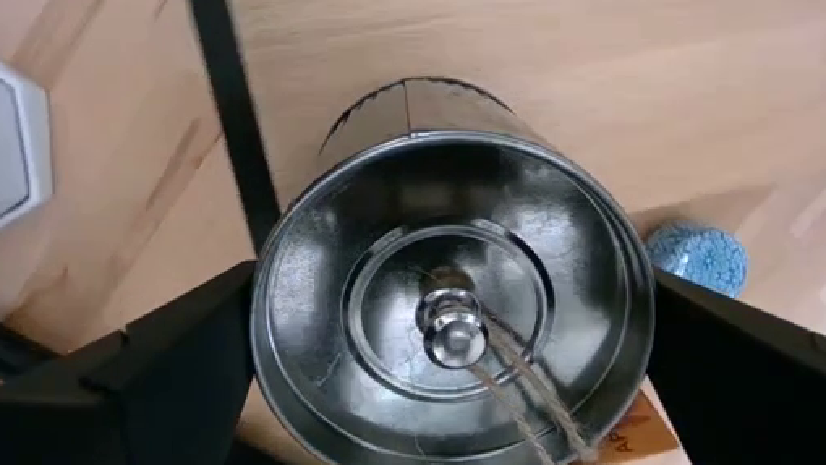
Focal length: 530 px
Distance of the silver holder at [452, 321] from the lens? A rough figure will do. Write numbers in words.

nine centimetres

